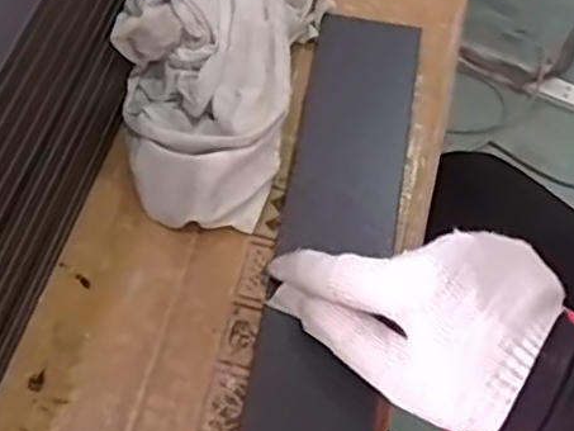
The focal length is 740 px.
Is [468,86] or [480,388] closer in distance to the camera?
[480,388]

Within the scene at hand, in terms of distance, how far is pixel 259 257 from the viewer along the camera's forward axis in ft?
1.308

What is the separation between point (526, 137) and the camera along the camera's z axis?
128.9 cm

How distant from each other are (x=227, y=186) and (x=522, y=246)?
0.488 ft

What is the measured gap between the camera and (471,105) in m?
1.362

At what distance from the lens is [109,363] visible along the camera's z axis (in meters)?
0.372

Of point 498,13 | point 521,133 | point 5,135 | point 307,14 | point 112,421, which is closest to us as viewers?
point 5,135

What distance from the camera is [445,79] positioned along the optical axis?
0.465 metres

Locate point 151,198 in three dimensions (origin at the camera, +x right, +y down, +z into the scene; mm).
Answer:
(-73, -9, 394)

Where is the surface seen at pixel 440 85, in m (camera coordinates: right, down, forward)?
(0.094, -0.080, 0.462)

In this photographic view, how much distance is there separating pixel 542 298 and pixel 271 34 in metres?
0.195

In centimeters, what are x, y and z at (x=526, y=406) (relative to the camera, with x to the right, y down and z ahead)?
(9.7, 7.7, 31.2)

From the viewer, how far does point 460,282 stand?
31.7 cm

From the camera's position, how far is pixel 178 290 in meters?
0.390

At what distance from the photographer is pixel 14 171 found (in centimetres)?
32.3

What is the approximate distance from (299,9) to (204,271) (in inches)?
6.97

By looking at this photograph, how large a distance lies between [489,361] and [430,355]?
24 mm

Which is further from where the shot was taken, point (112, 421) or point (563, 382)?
point (112, 421)

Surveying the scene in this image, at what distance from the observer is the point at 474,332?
0.314 m

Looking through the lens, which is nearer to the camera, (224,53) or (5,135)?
(5,135)

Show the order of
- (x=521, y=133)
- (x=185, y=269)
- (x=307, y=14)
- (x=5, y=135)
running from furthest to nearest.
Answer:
(x=521, y=133)
(x=307, y=14)
(x=185, y=269)
(x=5, y=135)

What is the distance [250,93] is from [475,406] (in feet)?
0.612

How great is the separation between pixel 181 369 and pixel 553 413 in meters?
0.172
